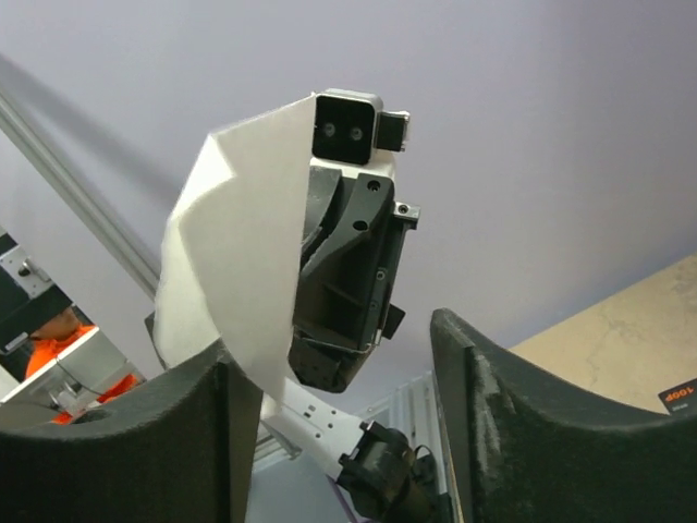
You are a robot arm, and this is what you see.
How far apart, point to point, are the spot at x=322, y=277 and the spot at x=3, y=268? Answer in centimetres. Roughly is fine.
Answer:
~187cm
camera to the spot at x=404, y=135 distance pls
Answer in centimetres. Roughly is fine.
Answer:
~30cm
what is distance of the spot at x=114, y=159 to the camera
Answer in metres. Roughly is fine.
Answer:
~0.76m
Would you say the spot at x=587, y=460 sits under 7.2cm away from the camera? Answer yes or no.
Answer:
yes
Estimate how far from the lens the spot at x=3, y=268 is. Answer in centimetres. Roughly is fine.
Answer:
~166cm
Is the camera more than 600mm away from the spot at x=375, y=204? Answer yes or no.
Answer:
no
